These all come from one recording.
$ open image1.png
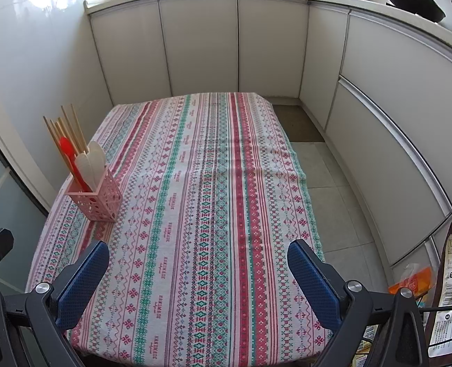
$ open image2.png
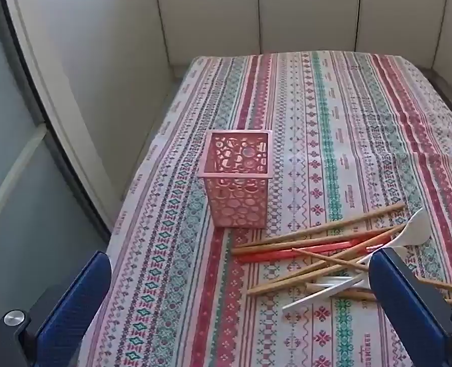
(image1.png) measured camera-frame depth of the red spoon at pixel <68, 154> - 313 mm.
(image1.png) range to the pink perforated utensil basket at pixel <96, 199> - 326 mm.
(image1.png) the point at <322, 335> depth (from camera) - 261 mm.
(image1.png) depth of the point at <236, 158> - 532 mm.
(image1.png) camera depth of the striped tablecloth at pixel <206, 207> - 429 mm.
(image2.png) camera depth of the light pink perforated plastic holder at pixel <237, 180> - 329 mm.
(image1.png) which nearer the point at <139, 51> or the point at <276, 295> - The point at <276, 295>.
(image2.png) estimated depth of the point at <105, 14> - 714 mm.
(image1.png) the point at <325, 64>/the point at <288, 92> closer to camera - The point at <325, 64>.
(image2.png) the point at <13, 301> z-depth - 317 mm.
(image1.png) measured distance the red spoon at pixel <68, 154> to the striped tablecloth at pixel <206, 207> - 293 mm.
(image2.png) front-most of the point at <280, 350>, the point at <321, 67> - The point at <280, 350>.
